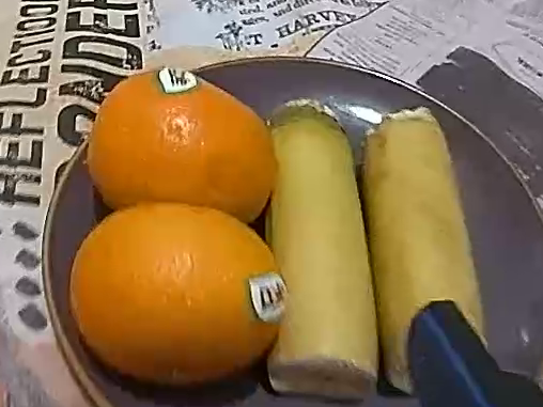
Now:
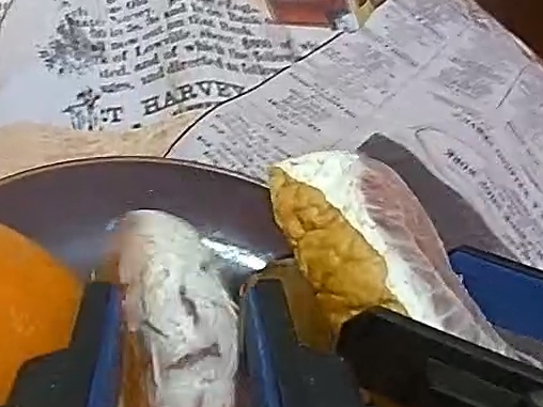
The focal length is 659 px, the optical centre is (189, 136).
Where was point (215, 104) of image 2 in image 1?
[334, 26]
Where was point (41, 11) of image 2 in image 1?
out of view
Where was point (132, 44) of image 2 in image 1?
out of view
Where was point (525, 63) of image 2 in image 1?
out of view
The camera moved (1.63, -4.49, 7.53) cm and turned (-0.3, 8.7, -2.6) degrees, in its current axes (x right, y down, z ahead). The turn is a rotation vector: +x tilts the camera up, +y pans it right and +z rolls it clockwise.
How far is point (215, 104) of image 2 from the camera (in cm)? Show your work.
Match in image 1: (334, 26)
Lens distortion: small
With the camera's turn undone = (334, 26) rotated by (0.3, -8.7, 2.6) degrees = (237, 29)
Parallax in y = 29 - 104 = -75 px
Pixels from centre = 29 - 136 = -107 px
Depth = (focal length · move down - pixels from centre · move ahead) / parallax = (659 · (-4.49) - (-107) · 7.53) / (-75) = (-2958.91 - (-805.71)) / (-75) = -2153.2 / (-75) = 28.7 cm
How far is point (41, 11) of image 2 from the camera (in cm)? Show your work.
Match in image 1: out of view, so can't triangulate
Estimated depth ≈ 33.1 cm
